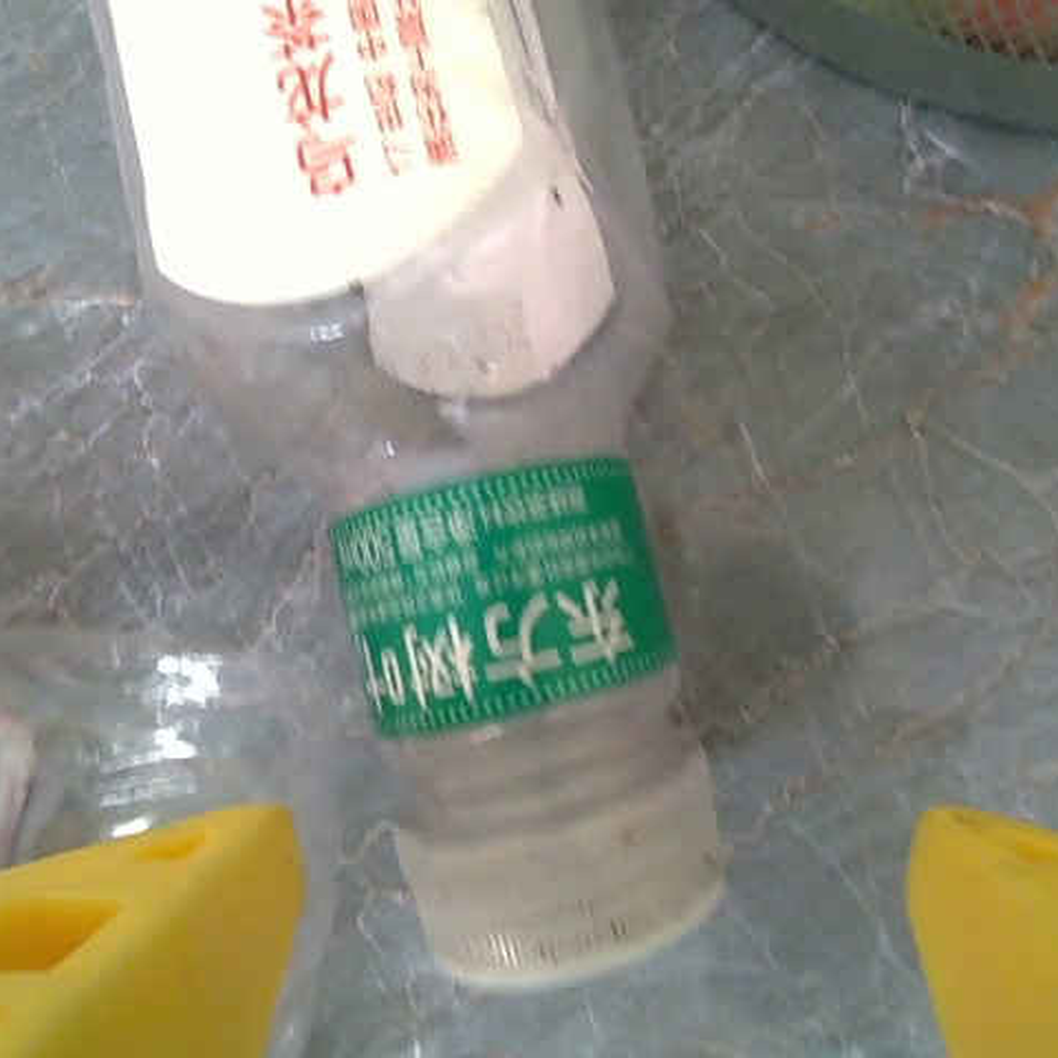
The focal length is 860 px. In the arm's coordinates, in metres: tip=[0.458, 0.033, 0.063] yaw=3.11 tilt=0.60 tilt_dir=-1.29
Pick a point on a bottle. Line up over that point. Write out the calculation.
Bottle: at (389, 203)
Going straight down, the gripper lands at: (608, 841)
Offset right in the image ~ -0.018 m
Offset up in the image ~ 0.065 m
Image right, in the arm's axes = (cos(yaw), sin(yaw)) = (cos(3.11), sin(3.11)) = (-1.000, 0.032)
Image up, in the arm's axes = (-sin(yaw), cos(yaw)) = (-0.032, -1.000)
Move = offset right * image right + offset up * image up = -0.018 * (-1.000, 0.032) + 0.065 * (-0.032, -1.000) = (0.016, -0.066) m
Goal = tip + move = (0.458, 0.033) + (0.016, -0.066) = (0.474, -0.033) m
Length of the move = sqrt(0.016**2 + (-0.066)**2) = 0.068 m
Lined up before the move (within 0.02 m)? 0.068 >= 0.02, so no
